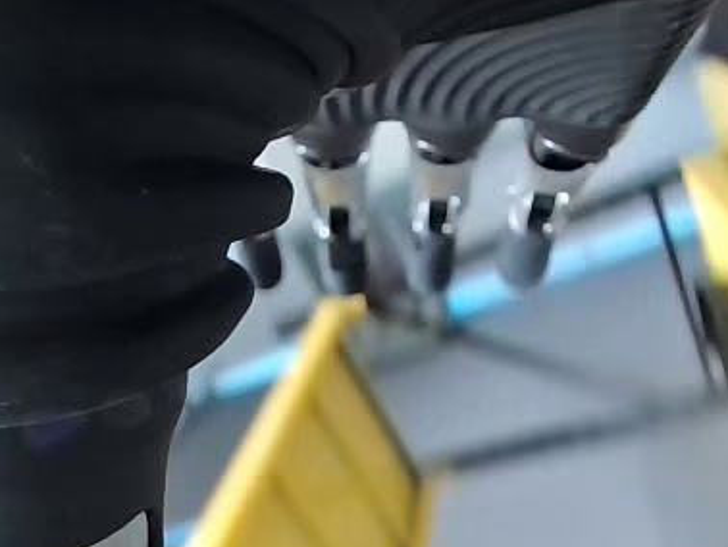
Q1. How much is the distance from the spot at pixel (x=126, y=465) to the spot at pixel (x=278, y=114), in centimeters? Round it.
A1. about 5 centimeters

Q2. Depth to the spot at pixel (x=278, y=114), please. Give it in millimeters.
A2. about 69 millimeters

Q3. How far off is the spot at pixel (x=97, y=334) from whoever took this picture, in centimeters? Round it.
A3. about 6 centimeters

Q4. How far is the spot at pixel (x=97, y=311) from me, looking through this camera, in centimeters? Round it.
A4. about 6 centimeters

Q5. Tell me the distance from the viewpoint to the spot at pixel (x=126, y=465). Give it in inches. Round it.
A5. about 3 inches

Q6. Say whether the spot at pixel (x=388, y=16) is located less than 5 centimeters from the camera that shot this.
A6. no

